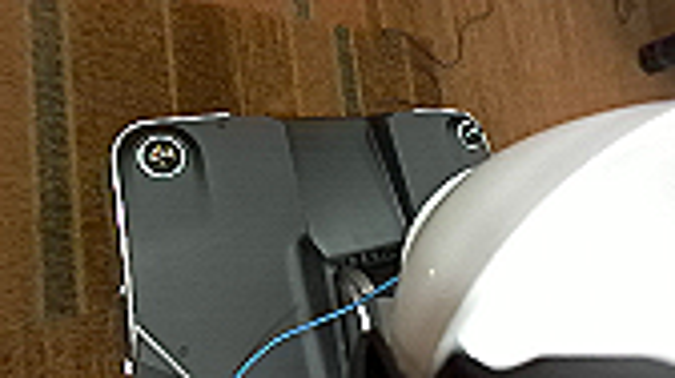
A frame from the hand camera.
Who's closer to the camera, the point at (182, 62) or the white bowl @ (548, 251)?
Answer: The white bowl @ (548, 251)
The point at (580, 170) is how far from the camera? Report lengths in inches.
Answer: 4.7 inches
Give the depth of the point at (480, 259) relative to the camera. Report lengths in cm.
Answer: 11.8 centimetres
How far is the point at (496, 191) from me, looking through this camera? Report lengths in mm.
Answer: 138 millimetres
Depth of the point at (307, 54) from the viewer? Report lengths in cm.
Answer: 90.9 centimetres
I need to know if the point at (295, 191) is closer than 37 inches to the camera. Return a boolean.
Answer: True
